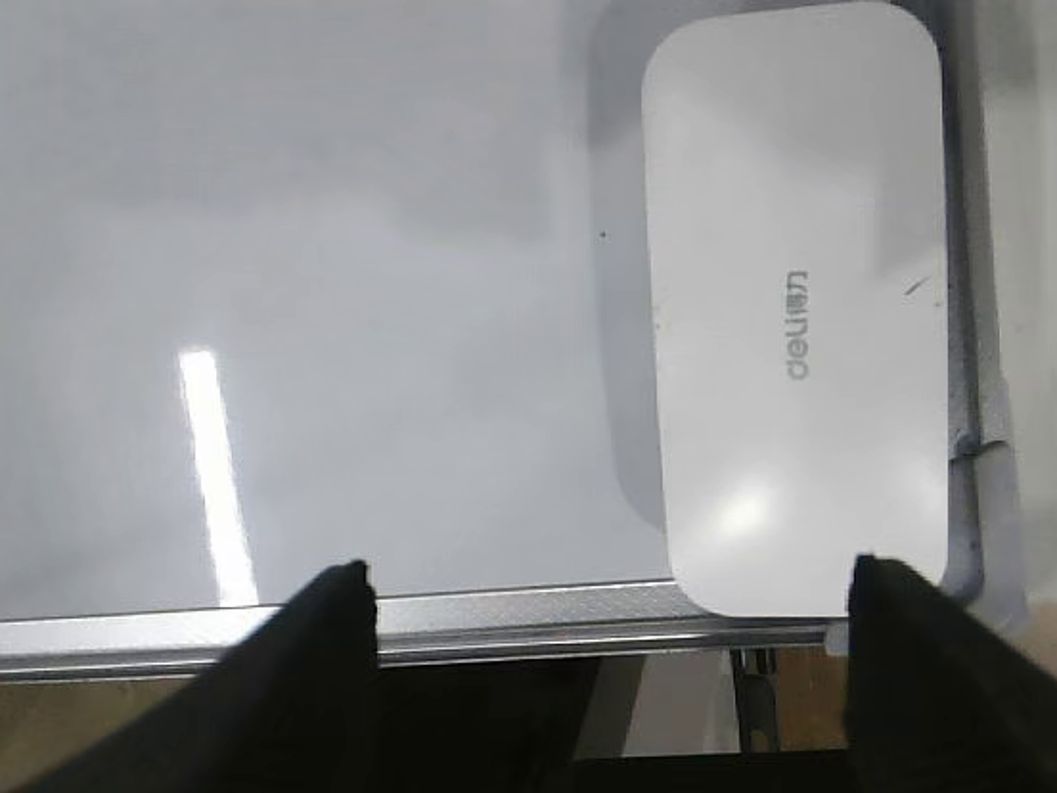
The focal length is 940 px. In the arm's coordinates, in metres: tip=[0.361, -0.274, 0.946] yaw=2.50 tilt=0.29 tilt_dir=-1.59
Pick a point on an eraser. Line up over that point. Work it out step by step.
Eraser: at (803, 309)
Going straight down, the gripper lands at: (669, 453)
Offset right in the image ~ 0.028 m
Offset up in the image ~ 0.034 m
Image right, in the arm's axes = (cos(yaw), sin(yaw)) = (cos(2.50), sin(2.50)) = (-0.801, 0.598)
Image up, in the arm's axes = (-sin(yaw), cos(yaw)) = (-0.598, -0.801)
Move = offset right * image right + offset up * image up = 0.028 * (-0.801, 0.598) + 0.034 * (-0.598, -0.801) = (-0.043, -0.010) m
Target = tip + move = (0.361, -0.274) + (-0.043, -0.010) = (0.318, -0.284) m
Distance to move = sqrt((-0.043)**2 + (-0.010)**2) = 0.044 m
Lined up before the move (within 0.02 m)? 0.044 >= 0.02, so no
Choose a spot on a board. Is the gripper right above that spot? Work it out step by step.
Board: at (383, 288)
Going straight down, the gripper lands at: (669, 453)
Offset right in the image ~ -0.082 m
Offset up in the image ~ 0.035 m
Image right, in the arm's axes = (cos(yaw), sin(yaw)) = (cos(2.50), sin(2.50)) = (-0.801, 0.598)
Image up, in the arm's axes = (-sin(yaw), cos(yaw)) = (-0.598, -0.801)
Move = offset right * image right + offset up * image up = -0.082 * (-0.801, 0.598) + 0.035 * (-0.598, -0.801) = (0.045, -0.077) m
Target = tip + move = (0.361, -0.274) + (0.045, -0.077) = (0.406, -0.351) m
Distance to move = sqrt(0.045**2 + (-0.077)**2) = 0.089 m
Lined up (within 0.02 m)? 0.089 >= 0.02, so no
